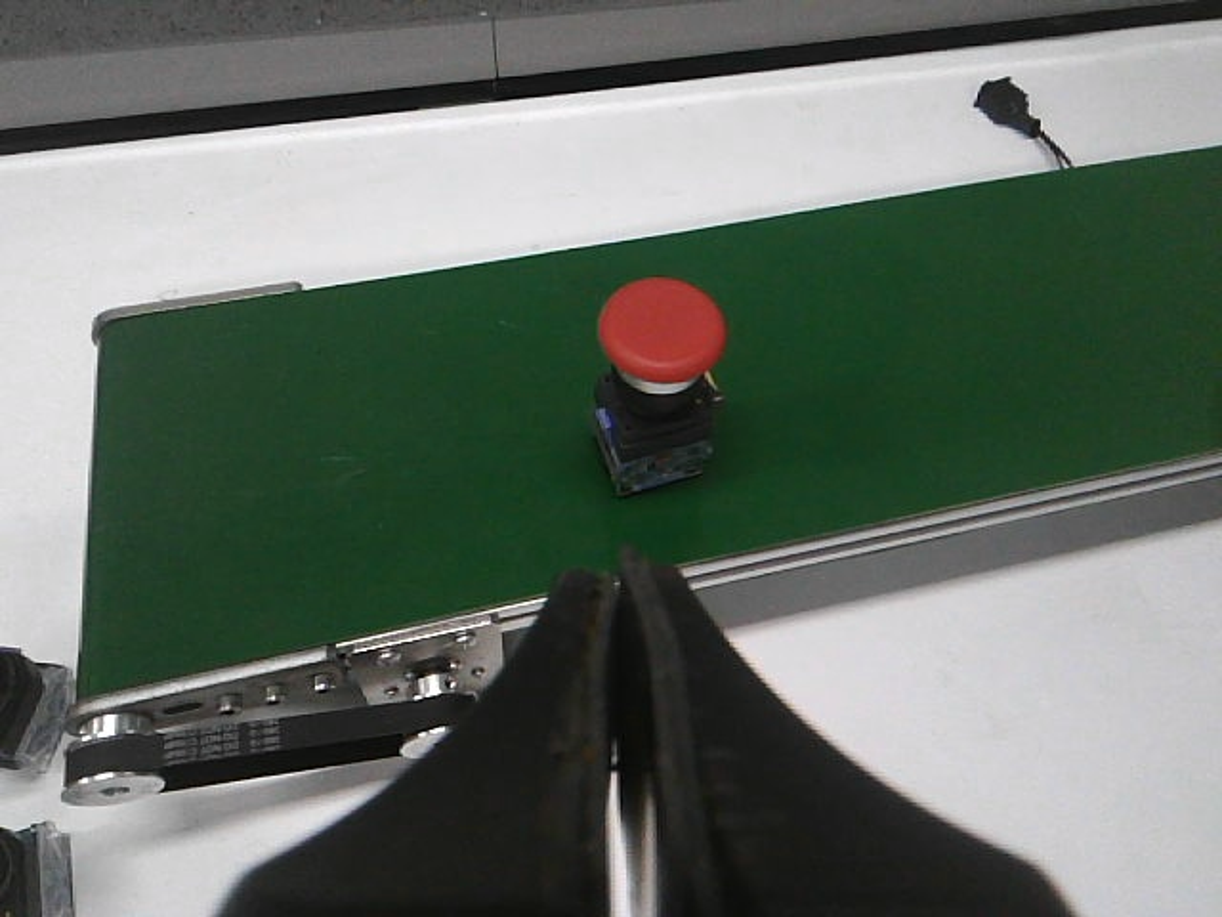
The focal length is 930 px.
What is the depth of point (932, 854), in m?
0.06
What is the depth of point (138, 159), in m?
0.50
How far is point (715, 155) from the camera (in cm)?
52.4
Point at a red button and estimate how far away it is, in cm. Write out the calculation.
Position in the image: (659, 325)
Opposite edges: (598, 330), (726, 330)
Size in pixels = 726 - 598 = 128 px
Real size ≈ 3.6 cm
Depth = focal length * real size / size in pixels = 930 * 3.6 / 128 = 26.2 cm
